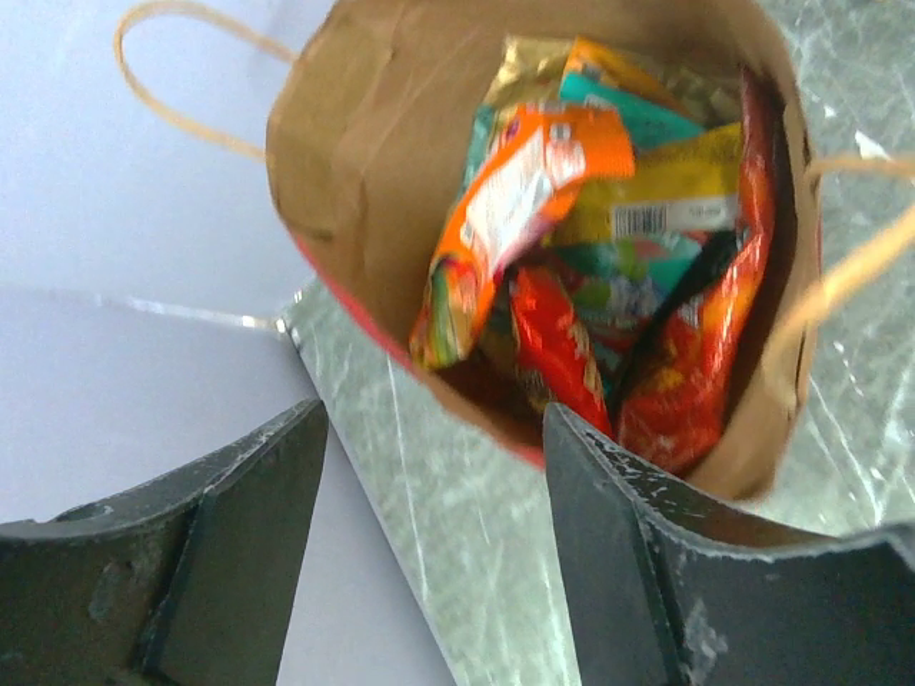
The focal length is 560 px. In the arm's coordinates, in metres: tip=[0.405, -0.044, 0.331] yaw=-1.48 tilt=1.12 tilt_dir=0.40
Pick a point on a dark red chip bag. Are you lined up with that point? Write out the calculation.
Dark red chip bag: pixel (558, 368)
Spot straight below the gripper: (640, 428)
Gap right in the image ≈ -0.030 m
Gap up in the image ≈ 0.031 m
Image right, in the arm's axes = (cos(yaw), sin(yaw)) = (cos(-1.48), sin(-1.48)) = (0.091, -0.996)
Image up, in the arm's axes = (-sin(yaw), cos(yaw)) = (0.996, 0.091)
Move = gap right * image right + gap up * image up = -0.030 * (0.091, -0.996) + 0.031 * (0.996, 0.091) = (0.028, 0.033) m
Goal = tip + move = (0.405, -0.044) + (0.028, 0.033) = (0.433, -0.011) m
Distance to move = sqrt(0.028^2 + 0.033^2) = 0.043 m
Lined up (within 0.02 m)? 0.043 >= 0.02, so no
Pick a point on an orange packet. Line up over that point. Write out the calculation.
Orange packet: pixel (558, 146)
Spot straight below the gripper: (640, 428)
Gap right in the image ≈ -0.012 m
Gap up in the image ≈ 0.130 m
Image right, in the arm's axes = (cos(yaw), sin(yaw)) = (cos(-1.48), sin(-1.48)) = (0.091, -0.996)
Image up, in the arm's axes = (-sin(yaw), cos(yaw)) = (0.996, 0.091)
Move = gap right * image right + gap up * image up = -0.012 * (0.091, -0.996) + 0.130 * (0.996, 0.091) = (0.128, 0.024) m
Goal = tip + move = (0.405, -0.044) + (0.128, 0.024) = (0.533, -0.020) m
Distance to move = sqrt(0.128^2 + 0.024^2) = 0.130 m
Lined up before the move (within 0.02 m)? 0.130 >= 0.02, so no
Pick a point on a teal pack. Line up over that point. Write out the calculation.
Teal pack: pixel (652, 127)
Spot straight below the gripper: (640, 428)
Gap right in the image ≈ 0.008 m
Gap up in the image ≈ 0.187 m
Image right, in the arm's axes = (cos(yaw), sin(yaw)) = (cos(-1.48), sin(-1.48)) = (0.091, -0.996)
Image up, in the arm's axes = (-sin(yaw), cos(yaw)) = (0.996, 0.091)
Move = gap right * image right + gap up * image up = 0.008 * (0.091, -0.996) + 0.187 * (0.996, 0.091) = (0.187, 0.009) m
Goal = tip + move = (0.405, -0.044) + (0.187, 0.009) = (0.592, -0.035) m
Distance to move = sqrt(0.187^2 + 0.009^2) = 0.187 m
Lined up before the move (within 0.02 m)? 0.187 >= 0.02, so no
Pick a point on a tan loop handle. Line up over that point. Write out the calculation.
Tan loop handle: pixel (166, 113)
Spot straight below the gripper: (640, 428)
Gap right in the image ≈ -0.318 m
Gap up in the image ≈ 0.240 m
Image right, in the arm's axes = (cos(yaw), sin(yaw)) = (cos(-1.48), sin(-1.48)) = (0.091, -0.996)
Image up, in the arm's axes = (-sin(yaw), cos(yaw)) = (0.996, 0.091)
Move = gap right * image right + gap up * image up = -0.318 * (0.091, -0.996) + 0.240 * (0.996, 0.091) = (0.210, 0.339) m
Goal = tip + move = (0.405, -0.044) + (0.210, 0.339) = (0.615, 0.295) m
Distance to move = sqrt(0.210^2 + 0.339^2) = 0.399 m
Lined up before the move (within 0.02 m)? 0.399 >= 0.02, so no
